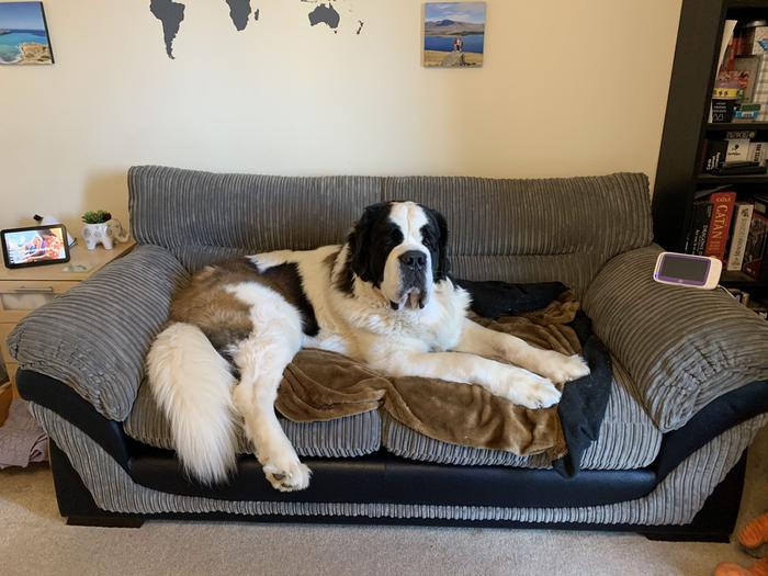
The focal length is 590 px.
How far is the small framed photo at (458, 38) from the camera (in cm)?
250.8
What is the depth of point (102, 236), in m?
2.67
